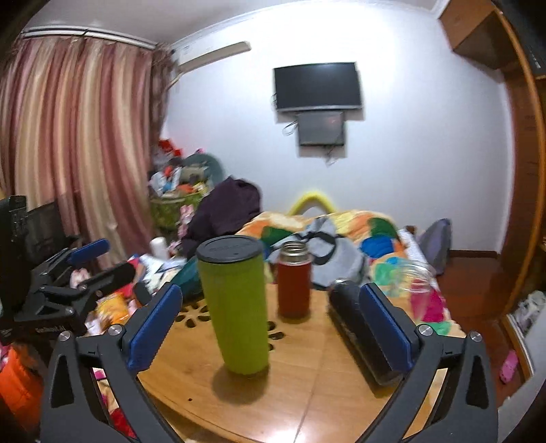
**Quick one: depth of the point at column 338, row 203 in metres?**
1.79

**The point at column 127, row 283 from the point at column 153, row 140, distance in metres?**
2.38

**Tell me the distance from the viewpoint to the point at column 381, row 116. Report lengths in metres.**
1.40

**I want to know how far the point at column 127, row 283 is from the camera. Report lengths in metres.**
0.14

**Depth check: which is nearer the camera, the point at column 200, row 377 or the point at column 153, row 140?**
point at column 200, row 377

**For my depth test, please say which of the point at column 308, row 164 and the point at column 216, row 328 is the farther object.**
point at column 308, row 164

